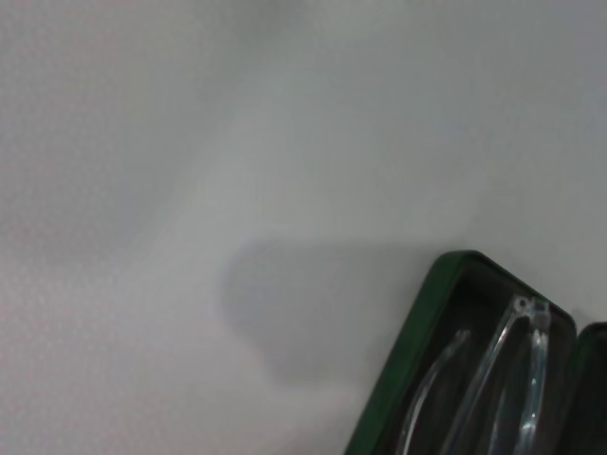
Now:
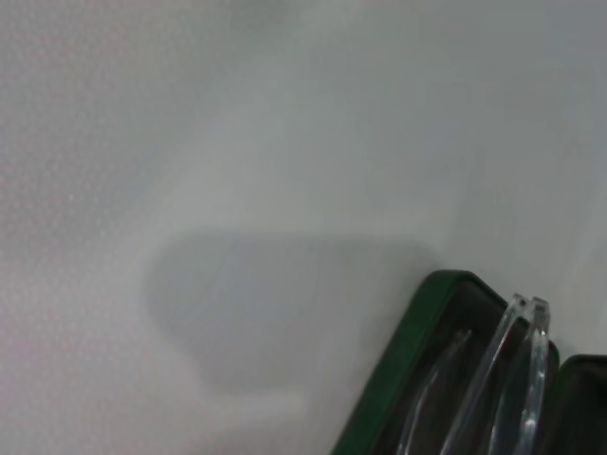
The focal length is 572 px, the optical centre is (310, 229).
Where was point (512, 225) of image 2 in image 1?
[522, 204]
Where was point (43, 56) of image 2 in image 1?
[62, 76]
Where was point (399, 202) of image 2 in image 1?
[405, 188]
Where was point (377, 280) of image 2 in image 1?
[387, 263]
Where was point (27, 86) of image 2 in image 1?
[50, 104]
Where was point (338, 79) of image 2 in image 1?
[337, 75]
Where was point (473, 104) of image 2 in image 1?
[475, 89]
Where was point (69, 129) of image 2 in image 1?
[90, 140]
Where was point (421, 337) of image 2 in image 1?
[431, 315]
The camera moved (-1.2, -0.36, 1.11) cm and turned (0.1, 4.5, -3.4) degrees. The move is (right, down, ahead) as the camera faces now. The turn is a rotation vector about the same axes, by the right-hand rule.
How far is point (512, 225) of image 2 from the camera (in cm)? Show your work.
Same point in image 1: (522, 204)
Lens distortion: small
Without the rotation = (522, 204) rotated by (-0.1, -4.5, 3.4) degrees = (473, 217)
Shift in x = 473 - 512 = -39 px
Pixels from centre = 473 - 310 = 163 px
Depth = (focal length * move right - pixels from centre * move ahead) / shift = (572 * (-1.2) - 163 * 1.11) / (-39) = (-686.4 - 180.93) / (-39) = -867.33 / (-39) = 22.2 cm
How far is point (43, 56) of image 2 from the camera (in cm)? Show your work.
Same point in image 1: (62, 76)
Lens distortion: small
Without the rotation = (62, 76) rotated by (-0.1, -4.5, 3.4) degrees = (17, 55)
Shift in x = 17 - 43 = -26 px
Pixels from centre = 17 - 310 = -293 px
Depth = (focal length * move right - pixels from centre * move ahead) / shift = (572 * (-1.2) - (-293) * 1.11) / (-26) = (-686.4 - (-325.23)) / (-26) = -361.17 / (-26) = 13.9 cm
